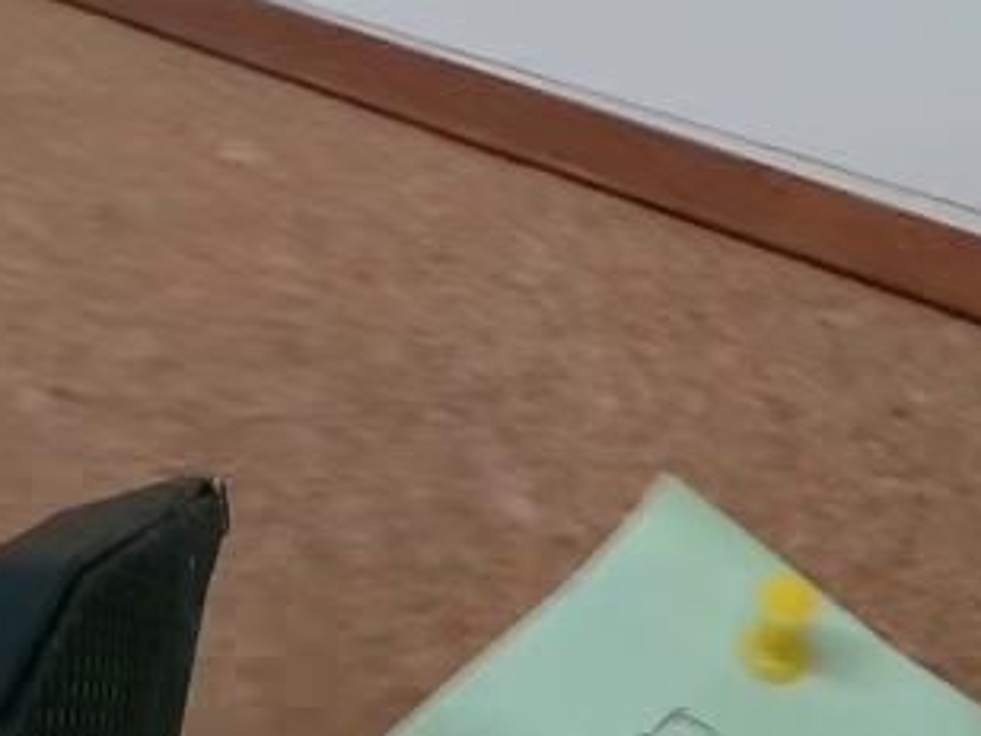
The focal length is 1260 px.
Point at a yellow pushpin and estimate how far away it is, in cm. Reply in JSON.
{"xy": [778, 638], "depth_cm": 14.2}
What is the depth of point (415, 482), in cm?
15.9
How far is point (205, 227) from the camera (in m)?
0.193
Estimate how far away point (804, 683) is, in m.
0.140
